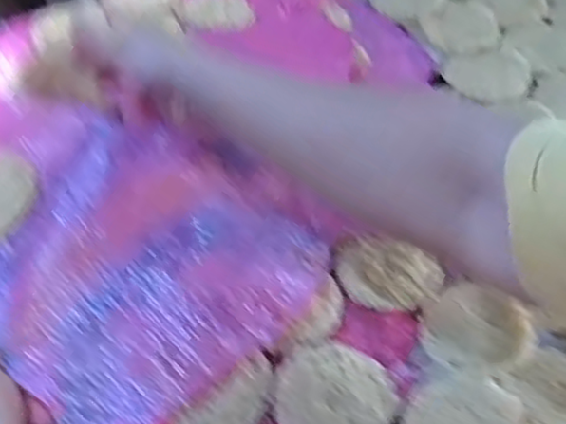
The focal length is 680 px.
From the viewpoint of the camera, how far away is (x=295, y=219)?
531mm

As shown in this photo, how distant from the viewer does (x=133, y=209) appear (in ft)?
1.71

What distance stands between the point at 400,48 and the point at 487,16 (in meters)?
0.11

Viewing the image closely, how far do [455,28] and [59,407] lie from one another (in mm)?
525

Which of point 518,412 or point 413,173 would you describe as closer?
point 413,173

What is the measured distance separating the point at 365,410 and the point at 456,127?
20.1cm

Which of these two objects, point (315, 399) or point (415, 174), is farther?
point (315, 399)

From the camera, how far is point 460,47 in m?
0.69

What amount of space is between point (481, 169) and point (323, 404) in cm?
19.8

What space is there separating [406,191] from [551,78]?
37.9cm

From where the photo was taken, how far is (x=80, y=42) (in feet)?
1.60

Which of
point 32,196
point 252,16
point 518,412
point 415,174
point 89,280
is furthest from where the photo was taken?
point 252,16

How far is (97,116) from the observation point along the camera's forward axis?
0.55 m

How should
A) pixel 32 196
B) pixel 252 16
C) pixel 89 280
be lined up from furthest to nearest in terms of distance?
pixel 252 16
pixel 32 196
pixel 89 280

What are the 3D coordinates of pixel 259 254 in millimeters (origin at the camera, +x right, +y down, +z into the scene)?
(-18, 33, 514)

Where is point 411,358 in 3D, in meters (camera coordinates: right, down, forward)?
(0.091, 0.104, 0.480)

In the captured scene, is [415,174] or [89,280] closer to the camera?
[415,174]

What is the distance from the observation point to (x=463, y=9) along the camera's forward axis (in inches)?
29.11

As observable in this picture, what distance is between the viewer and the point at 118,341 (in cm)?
47.3

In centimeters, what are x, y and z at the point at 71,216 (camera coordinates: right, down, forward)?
(-16.3, 0.4, 51.9)

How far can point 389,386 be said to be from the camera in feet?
1.51

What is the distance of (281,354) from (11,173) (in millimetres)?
271

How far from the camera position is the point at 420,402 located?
1.490 ft
